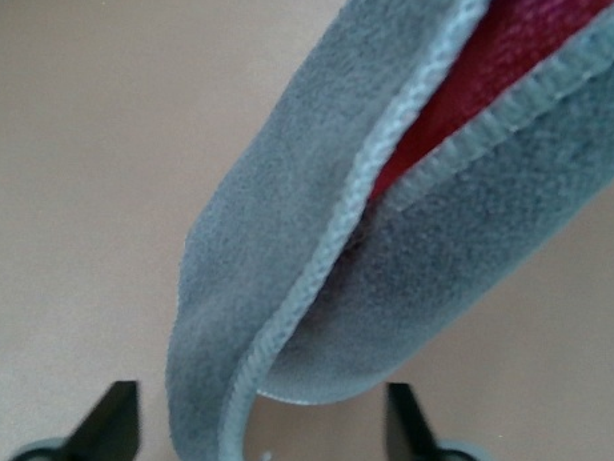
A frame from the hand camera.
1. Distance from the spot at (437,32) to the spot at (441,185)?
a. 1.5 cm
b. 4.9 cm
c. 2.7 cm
c
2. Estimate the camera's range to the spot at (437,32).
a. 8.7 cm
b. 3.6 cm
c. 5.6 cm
a
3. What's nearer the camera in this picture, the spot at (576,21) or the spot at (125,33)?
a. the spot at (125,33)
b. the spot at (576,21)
b
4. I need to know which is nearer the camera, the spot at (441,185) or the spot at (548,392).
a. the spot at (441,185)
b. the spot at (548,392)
a
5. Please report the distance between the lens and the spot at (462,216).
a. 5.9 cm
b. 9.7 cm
b
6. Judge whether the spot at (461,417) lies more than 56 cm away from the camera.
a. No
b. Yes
a
